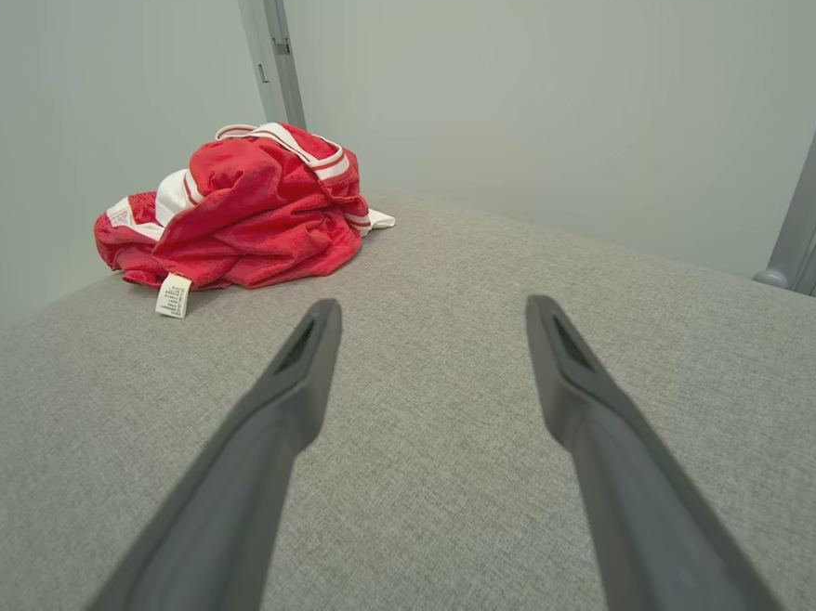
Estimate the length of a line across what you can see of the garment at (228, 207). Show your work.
Physical size ≈ 13.4 cm
Edge pixels: (192, 155), (281, 282)
Size in the image = √((281 − 192)² + (282 − 155)²) = 155 px
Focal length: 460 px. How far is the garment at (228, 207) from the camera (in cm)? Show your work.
Depth = focal length × physical size / size in the image = 460 × 13.4 / 155 = 39.8 cm
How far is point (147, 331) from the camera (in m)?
0.341
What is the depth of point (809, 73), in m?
0.480
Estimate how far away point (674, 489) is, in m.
0.063
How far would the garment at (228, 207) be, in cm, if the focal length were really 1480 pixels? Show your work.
Depth = focal length × physical size / size in the image = 1480 × 13.4 / 155 = 127.9 cm
